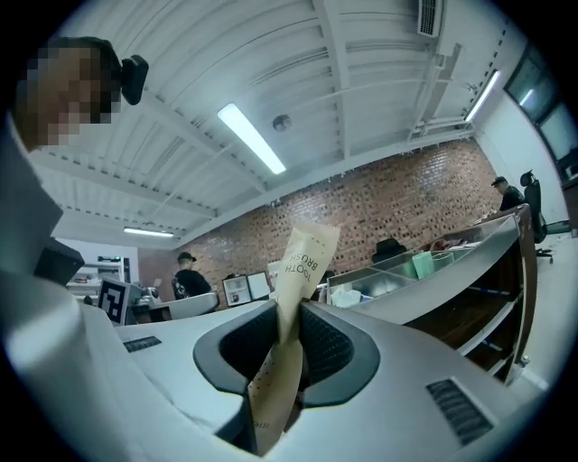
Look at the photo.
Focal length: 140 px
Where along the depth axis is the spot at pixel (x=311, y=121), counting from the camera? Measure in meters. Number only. 2.139
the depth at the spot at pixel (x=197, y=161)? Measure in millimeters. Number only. 2347
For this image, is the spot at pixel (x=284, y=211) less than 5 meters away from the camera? Yes.
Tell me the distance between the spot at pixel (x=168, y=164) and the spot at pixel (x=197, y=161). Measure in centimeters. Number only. 62.3
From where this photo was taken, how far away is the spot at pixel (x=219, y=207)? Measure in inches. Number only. 166.7
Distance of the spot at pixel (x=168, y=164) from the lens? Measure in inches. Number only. 83.2
